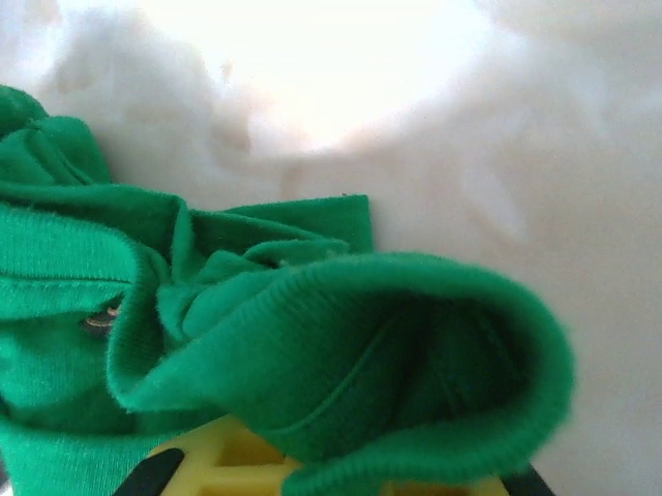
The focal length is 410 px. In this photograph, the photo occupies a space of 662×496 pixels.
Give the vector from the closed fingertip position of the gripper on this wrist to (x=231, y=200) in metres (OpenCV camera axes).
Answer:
(-0.028, -0.049, 0.018)

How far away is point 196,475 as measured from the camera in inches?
2.28

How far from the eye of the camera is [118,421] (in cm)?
8.5

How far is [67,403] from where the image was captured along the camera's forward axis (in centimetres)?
8.6

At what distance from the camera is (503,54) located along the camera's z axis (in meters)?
0.079

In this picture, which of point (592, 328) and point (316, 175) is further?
point (316, 175)

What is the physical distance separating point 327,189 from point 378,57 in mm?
31

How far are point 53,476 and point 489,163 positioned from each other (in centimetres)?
11.0

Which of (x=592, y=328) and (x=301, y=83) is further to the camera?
(x=301, y=83)

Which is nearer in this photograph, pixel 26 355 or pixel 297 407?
pixel 297 407

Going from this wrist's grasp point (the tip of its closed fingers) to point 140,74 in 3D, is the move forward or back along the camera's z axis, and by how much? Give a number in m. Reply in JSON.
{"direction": "forward", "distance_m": 0.029}

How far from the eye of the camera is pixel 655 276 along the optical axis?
0.233 feet

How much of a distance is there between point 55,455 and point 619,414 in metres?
0.111

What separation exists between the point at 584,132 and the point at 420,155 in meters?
0.031

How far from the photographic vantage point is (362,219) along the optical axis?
0.092m

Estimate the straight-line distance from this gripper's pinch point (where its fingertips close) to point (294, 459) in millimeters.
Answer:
32

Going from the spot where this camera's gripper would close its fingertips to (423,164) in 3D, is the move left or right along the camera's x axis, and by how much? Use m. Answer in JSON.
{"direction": "right", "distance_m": 0.019}

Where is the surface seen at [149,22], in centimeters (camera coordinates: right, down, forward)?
(-5.4, -6.8, 11.9)

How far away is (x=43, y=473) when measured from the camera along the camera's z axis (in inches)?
3.28

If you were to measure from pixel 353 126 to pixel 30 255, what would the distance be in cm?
7.2

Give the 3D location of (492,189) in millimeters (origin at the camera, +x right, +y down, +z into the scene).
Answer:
(33, -13, 82)

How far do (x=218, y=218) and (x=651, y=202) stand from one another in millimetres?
83

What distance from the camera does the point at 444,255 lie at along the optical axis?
87 millimetres

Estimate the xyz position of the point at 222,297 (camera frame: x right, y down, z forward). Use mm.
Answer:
(-18, 7, 66)

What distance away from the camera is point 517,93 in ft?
0.256
